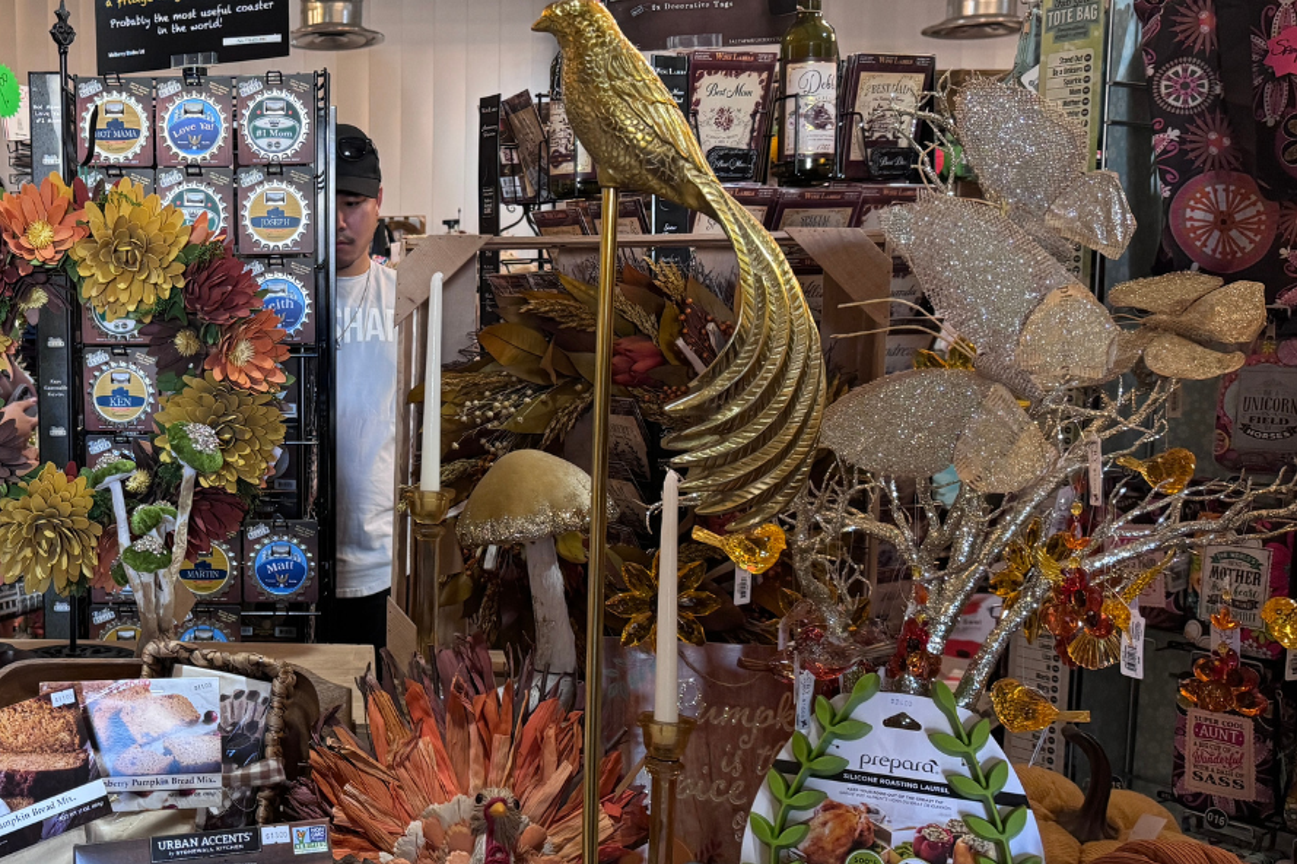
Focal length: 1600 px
Estimate how far the decorative mushroom figurine near column 534, row 524 lies from the tan velvet pumpkin near column 1084, row 819 in the physical scene.
Options: 1.62 m | 1.14 m | 0.56 m | 0.80 m
Answer:
0.56 m
What's the depth of the surface at column 1271, row 108 in this frame?
Options: 1.91 m | 4.19 m | 9.21 m | 20.22 m
Answer:
1.91 m
Find the depth of the tan velvet pumpkin near column 1084, row 819.
Options: 1.37 m | 12.11 m | 5.85 m | 2.83 m
Answer:
1.37 m
how far is it the surface at column 543, row 515 to the gold brass bird statue near column 769, row 304
Options: 0.50 m | 0.36 m
Answer:
0.50 m
Tell which is farther away: the gold brass bird statue near column 769, row 304 or the decorative mushroom figurine near column 534, row 524.
Options: the gold brass bird statue | the decorative mushroom figurine
Answer:
the decorative mushroom figurine
Depth estimate for the surface at column 750, row 378, please.
Options: 1.97 m | 1.13 m | 3.43 m
Answer:
1.13 m
How far is the surface at column 997, row 472 from me, looking through this camera?
Options: 0.71 m | 1.19 m
Answer:
1.19 m
distance camera the surface at column 543, row 515
Options: 0.31 m | 1.58 m | 0.53 m | 0.91 m
Answer:
1.58 m
